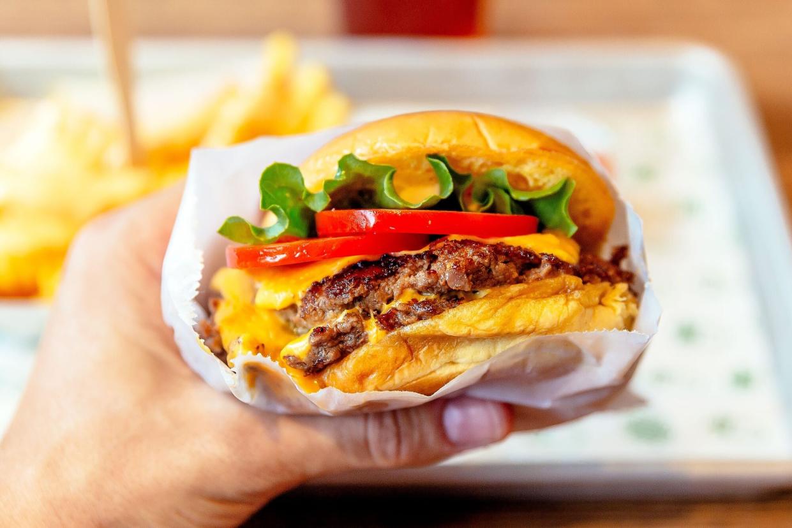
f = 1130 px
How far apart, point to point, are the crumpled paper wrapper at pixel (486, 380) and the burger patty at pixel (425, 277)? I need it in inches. The distance from the crumpled paper wrapper at pixel (486, 380) to the burger patty at pixel (425, 277) is 1.4 inches.
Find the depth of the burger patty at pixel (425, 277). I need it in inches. Along the camera's viewing axis, the burger patty at pixel (425, 277) is 10.9 inches out.
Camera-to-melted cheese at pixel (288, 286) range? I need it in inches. From the viewpoint of this photo, the melted cheese at pixel (288, 286) is 11.3 inches away.
